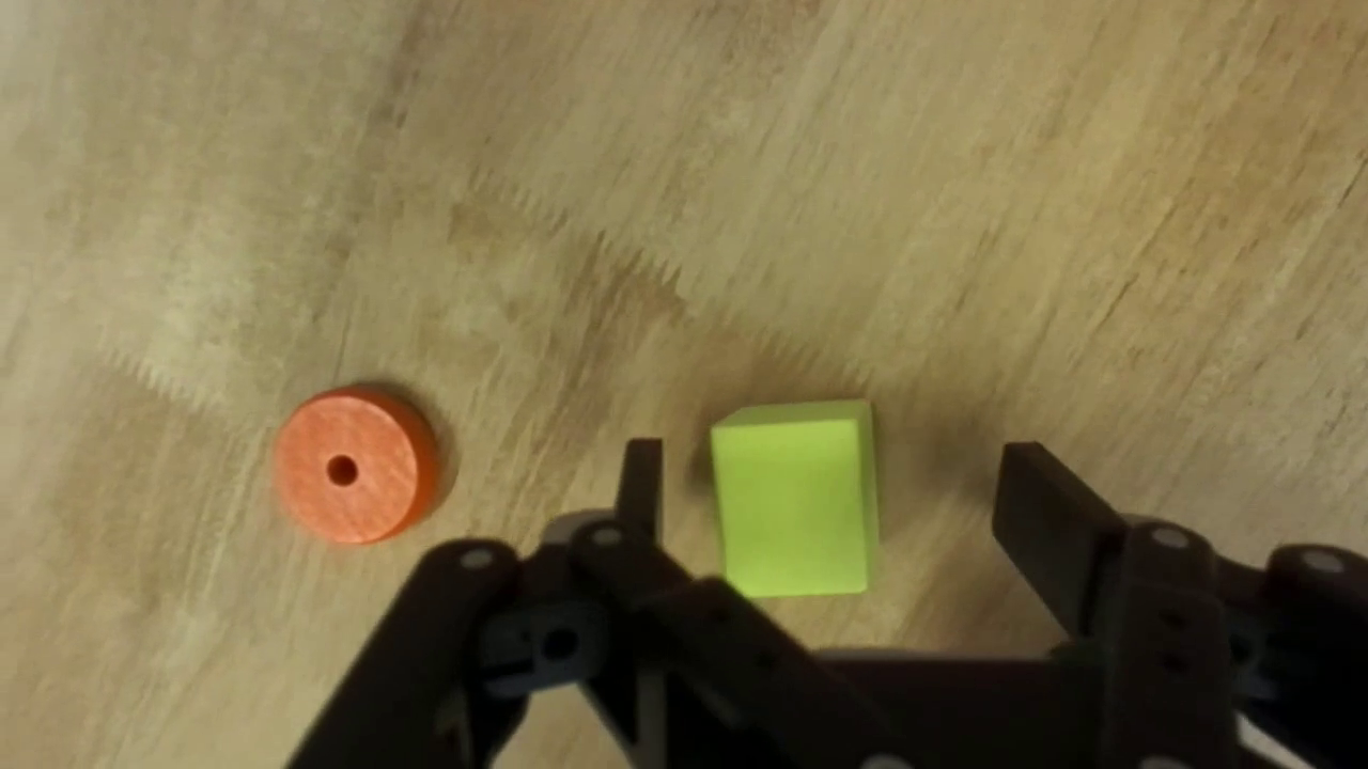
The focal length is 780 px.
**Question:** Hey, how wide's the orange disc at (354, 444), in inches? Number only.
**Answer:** 1.5

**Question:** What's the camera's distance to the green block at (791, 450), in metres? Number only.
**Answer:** 0.143

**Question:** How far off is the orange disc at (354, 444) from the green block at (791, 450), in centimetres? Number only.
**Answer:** 10.1

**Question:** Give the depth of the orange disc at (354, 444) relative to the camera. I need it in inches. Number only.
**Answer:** 7.0

